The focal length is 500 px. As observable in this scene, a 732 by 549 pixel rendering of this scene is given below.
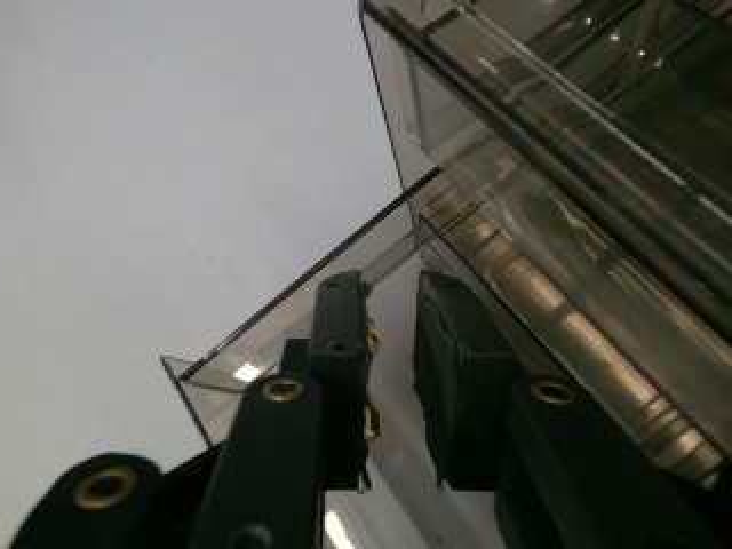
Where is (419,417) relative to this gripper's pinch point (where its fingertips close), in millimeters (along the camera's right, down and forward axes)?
(13, 33, 34)

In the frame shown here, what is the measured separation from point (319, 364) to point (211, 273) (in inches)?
4.81

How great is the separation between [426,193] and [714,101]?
104mm

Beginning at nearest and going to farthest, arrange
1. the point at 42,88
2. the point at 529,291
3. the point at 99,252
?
the point at 529,291
the point at 99,252
the point at 42,88

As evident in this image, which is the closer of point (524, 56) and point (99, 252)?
point (524, 56)

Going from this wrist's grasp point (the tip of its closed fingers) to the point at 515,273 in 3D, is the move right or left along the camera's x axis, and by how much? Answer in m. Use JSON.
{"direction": "right", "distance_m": 0.041}

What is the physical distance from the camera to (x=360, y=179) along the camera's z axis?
0.180m

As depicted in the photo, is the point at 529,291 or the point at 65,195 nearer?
the point at 529,291

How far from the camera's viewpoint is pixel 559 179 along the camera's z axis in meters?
0.063

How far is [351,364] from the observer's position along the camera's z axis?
7.1 cm

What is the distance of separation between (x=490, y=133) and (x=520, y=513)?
52mm

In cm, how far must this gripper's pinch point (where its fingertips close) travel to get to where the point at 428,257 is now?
4.9

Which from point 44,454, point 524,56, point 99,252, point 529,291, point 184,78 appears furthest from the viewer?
point 184,78

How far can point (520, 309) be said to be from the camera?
143mm

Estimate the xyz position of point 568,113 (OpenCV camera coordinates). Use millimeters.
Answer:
(25, -20, 64)

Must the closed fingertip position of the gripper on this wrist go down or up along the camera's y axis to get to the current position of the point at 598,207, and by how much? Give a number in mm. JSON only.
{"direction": "up", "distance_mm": 17}

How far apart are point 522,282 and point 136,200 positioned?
0.508 ft

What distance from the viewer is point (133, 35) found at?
0.780ft

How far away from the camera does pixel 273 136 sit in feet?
0.643

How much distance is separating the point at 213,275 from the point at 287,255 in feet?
0.096

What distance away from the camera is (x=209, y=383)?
0.320 feet

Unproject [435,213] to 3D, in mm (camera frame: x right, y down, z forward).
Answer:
(18, -16, 131)

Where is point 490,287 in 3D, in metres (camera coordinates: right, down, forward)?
(0.036, 0.004, 0.149)

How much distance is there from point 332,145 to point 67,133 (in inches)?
5.31

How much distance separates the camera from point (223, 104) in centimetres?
20.8

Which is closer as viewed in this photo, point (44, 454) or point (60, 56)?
point (44, 454)

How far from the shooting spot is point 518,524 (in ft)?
0.210
